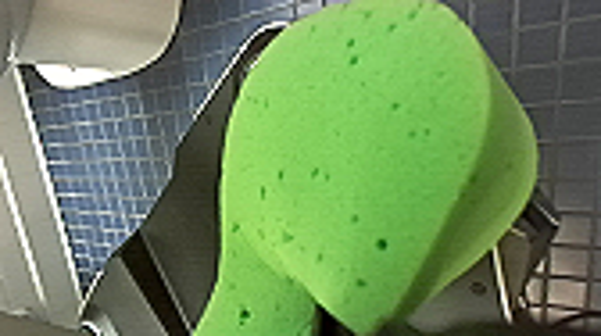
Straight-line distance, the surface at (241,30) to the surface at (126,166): 480 millimetres.
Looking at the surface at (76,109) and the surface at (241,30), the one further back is the surface at (76,109).
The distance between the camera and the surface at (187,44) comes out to 637 millimetres.
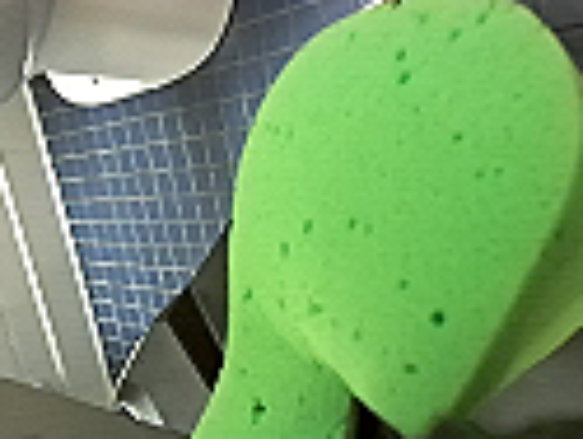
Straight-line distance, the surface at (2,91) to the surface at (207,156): 318 millimetres.
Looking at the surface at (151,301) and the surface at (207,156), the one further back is the surface at (151,301).
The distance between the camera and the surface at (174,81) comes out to 737 millimetres.
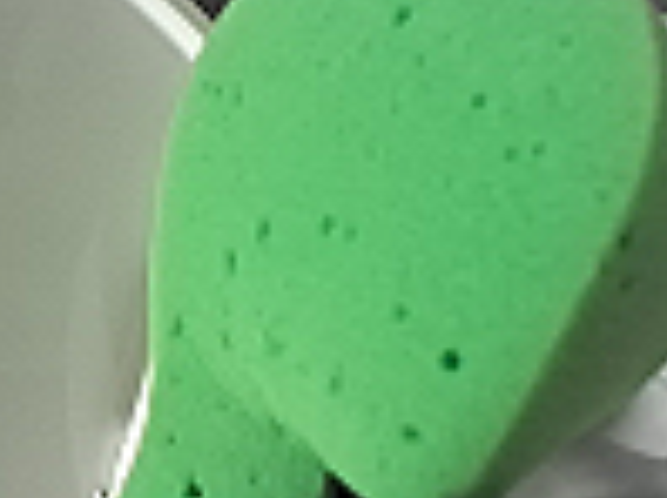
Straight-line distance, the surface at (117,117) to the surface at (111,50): 28 millimetres.
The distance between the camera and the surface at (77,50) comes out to 223 millimetres.
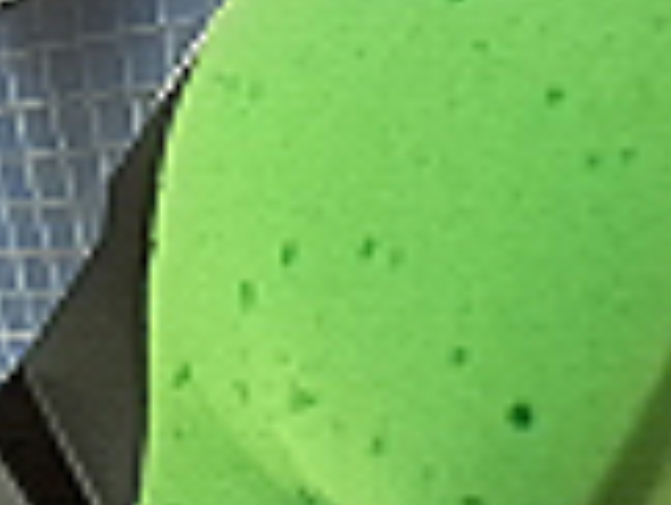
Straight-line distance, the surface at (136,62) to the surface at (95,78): 55 millimetres.
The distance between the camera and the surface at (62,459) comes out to 472 millimetres.
